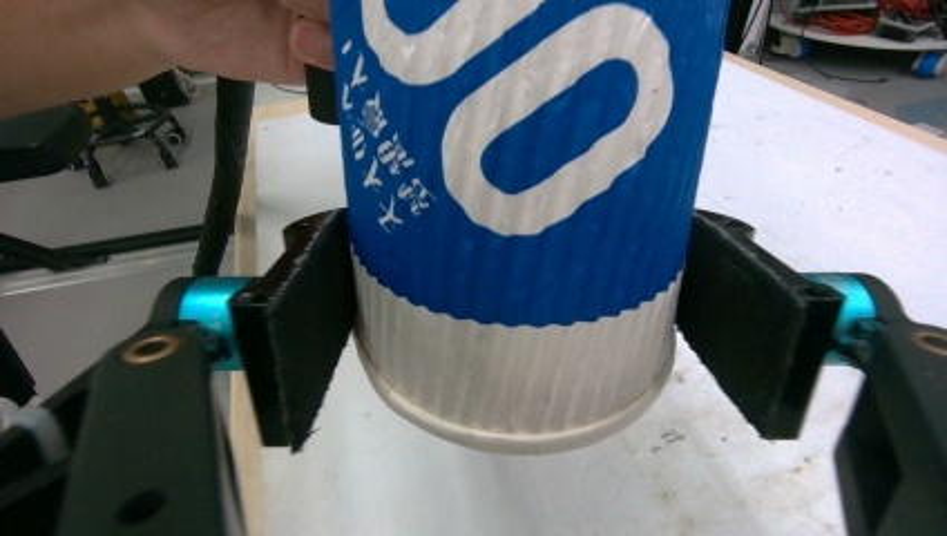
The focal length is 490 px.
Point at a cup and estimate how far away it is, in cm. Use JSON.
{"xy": [523, 106], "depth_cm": 6.9}
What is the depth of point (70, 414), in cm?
6.7
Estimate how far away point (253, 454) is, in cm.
20.3
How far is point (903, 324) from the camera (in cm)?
7.3
